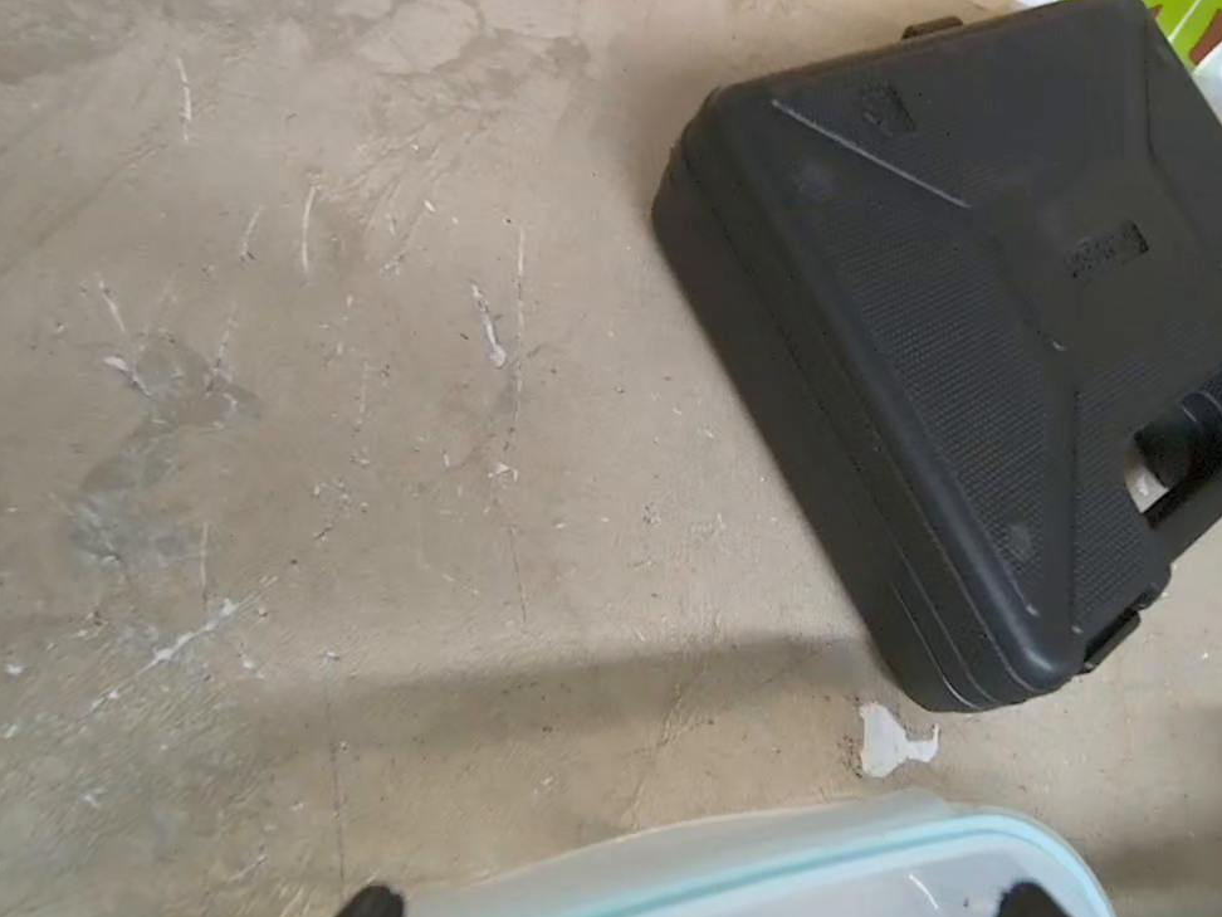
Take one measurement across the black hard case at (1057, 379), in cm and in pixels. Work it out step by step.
True size ≈ 17.7 cm
Edge pixels: (877, 51), (1166, 578)
Size in the image = sqrt((1166 - 877)^2 + (578 - 51)^2) = 601 px
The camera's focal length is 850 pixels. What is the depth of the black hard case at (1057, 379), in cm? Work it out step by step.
Depth = focal length * true size / size in the image = 850 * 17.7 / 601 = 25.0 cm
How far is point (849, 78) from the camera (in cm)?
26.4
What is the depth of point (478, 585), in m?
0.235
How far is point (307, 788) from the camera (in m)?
0.204
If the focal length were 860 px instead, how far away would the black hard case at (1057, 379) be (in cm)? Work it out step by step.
Depth = focal length * true size / size in the image = 860 * 17.7 / 601 = 25.3 cm
